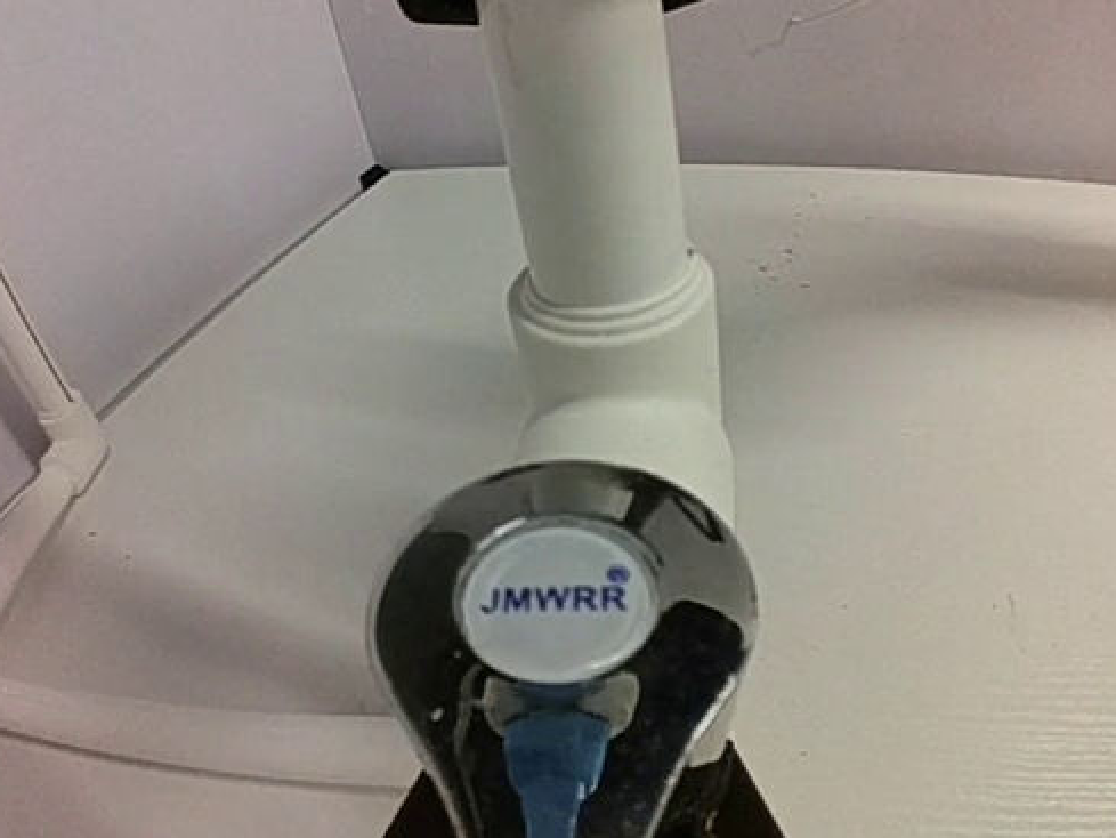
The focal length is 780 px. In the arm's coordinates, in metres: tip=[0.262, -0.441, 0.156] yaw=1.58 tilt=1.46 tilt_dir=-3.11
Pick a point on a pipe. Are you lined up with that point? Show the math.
Pipe: pixel (348, 752)
Going straight down, the gripper lands at: (592, 726)
Offset right in the image ≈ -0.120 m
Offset up in the image ≈ 0.077 m, after correcting for the viewing angle (in raw pixels, the point is below the landing spot)
Image right, in the arm's axes = (cos(yaw), sin(yaw)) = (cos(1.58), sin(1.58)) = (-0.009, 1.000)
Image up, in the arm's axes = (-sin(yaw), cos(yaw)) = (-1.000, -0.009)
Move = offset right × image right + offset up × image up = -0.120 × (-0.009, 1.000) + 0.077 × (-1.000, -0.009) = (-0.076, -0.121) m
Target = tip + move = (0.262, -0.441) + (-0.076, -0.121) = (0.186, -0.562) m
Distance to move = √((-0.076)² + (-0.121)²) = 0.143 m
Lined up (within 0.02 m)? 0.143 ≥ 0.02, so no
